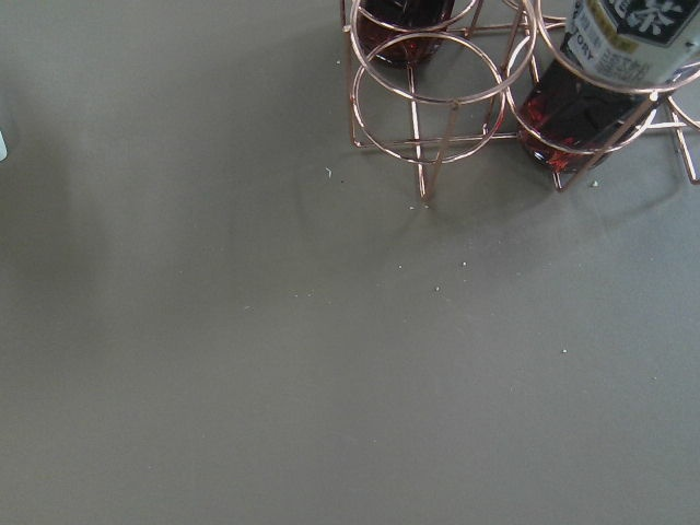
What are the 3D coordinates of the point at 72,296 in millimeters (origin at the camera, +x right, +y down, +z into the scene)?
(-178, 20, 326)

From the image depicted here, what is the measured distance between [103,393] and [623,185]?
0.357 m

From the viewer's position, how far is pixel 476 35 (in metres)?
0.369

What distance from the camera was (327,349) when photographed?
0.314 m

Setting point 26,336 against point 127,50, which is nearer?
point 26,336

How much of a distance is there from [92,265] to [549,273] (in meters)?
0.294

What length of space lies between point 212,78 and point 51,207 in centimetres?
14.2

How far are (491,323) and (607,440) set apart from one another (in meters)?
0.093

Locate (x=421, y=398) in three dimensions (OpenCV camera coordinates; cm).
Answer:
(4.2, 8.0, 30.4)

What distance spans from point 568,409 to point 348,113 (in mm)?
238

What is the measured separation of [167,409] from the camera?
30.7 centimetres

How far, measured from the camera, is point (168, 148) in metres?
0.351

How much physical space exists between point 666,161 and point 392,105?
188mm

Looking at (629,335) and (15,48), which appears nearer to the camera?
(629,335)

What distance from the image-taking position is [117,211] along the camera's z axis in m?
0.340

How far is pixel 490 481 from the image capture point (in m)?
0.290

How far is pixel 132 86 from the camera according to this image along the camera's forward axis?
0.364 meters

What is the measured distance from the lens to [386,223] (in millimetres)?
333

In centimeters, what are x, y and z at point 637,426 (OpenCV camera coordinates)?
(16.8, 9.4, 29.7)

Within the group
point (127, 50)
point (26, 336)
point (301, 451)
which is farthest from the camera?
point (127, 50)

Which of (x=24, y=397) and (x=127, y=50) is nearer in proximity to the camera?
(x=24, y=397)

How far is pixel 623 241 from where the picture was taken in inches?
12.83

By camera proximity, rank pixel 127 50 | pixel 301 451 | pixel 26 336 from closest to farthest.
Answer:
1. pixel 301 451
2. pixel 26 336
3. pixel 127 50
